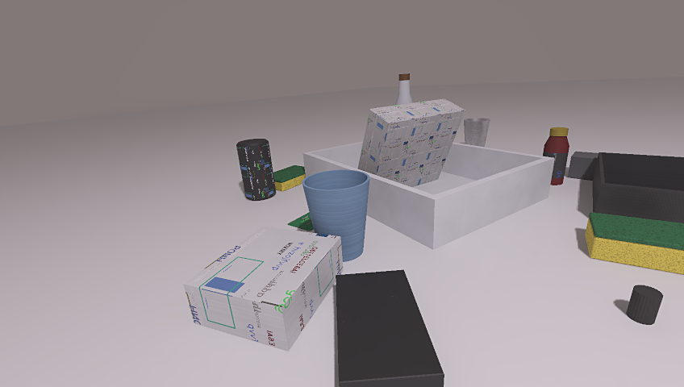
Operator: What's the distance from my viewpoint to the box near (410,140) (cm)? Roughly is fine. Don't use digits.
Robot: fifty-eight centimetres
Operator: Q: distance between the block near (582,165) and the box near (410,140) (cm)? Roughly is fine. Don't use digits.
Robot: thirty-eight centimetres
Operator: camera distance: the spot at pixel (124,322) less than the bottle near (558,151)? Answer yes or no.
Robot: yes
